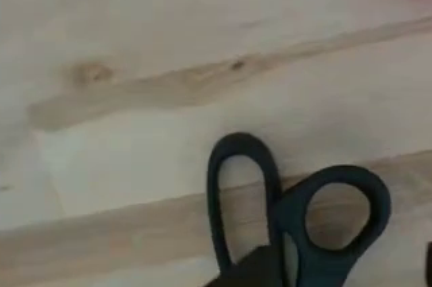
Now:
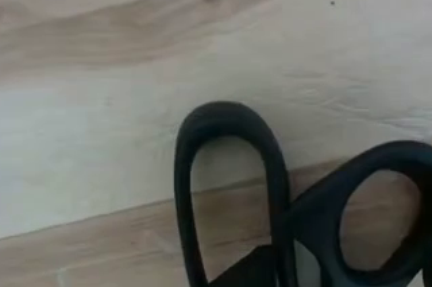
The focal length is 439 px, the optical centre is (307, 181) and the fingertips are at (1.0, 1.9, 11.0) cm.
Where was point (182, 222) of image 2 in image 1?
[211, 211]
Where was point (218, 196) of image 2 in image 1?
[238, 191]
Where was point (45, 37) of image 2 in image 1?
[137, 88]
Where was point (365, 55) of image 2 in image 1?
[336, 104]
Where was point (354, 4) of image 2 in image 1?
[329, 72]
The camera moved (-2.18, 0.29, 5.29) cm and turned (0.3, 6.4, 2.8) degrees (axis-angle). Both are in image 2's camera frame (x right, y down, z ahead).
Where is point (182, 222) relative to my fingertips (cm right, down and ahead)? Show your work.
Match in image 1: (211, 211)
Lens distortion: small, but there's too little parallax to triangulate reliably
Depth by eye ≈ 10.3 cm
Right of the camera = (x − centre x) × depth / focal length = (182 − 307) × 10.3 / 439 = -2.9 cm
Down from the camera = (y − centre y) × depth / focal length = (222 − 181) × 10.3 / 439 = 1.0 cm
Offset = (right, down, depth) − fingertips = (-2.9, 1.0, 10.3) − (1.0, 1.9, 11.0) = (-3.9, -0.9, -0.7) cm
Between the fingers? maybe
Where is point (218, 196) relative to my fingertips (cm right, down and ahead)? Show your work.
Match in image 1: (238, 191)
Lens distortion: small
With the camera's turn undone = (238, 191) rotated by (-0.3, -6.4, -2.8) degrees = (187, 198)
Shift in x = 187 − 218 = -31 px
Pixels from centre = 187 − 307 = -120 px
Depth = (focal length × move right − pixels from centre × move ahead) / shift = (439 × (-2.18) − (-120) × 5.29) / (-31) = (-957.02 − (-634.8)) / (-31) = -322.22 / (-31) = 10.4 cm
Right of the camera = (x − centre x) × depth / focal length = (218 − 307) × 10.4 / 439 = -2.1 cm
Down from the camera = (y − centre y) × depth / focal length = (196 − 181) × 10.4 / 439 = 0.4 cm
Offset = (right, down, depth) − fingertips = (-2.1, 0.4, 10.4) − (1.0, 1.9, 11.0) = (-3.1, -1.5, -0.6) cm
Between the fingers? maybe
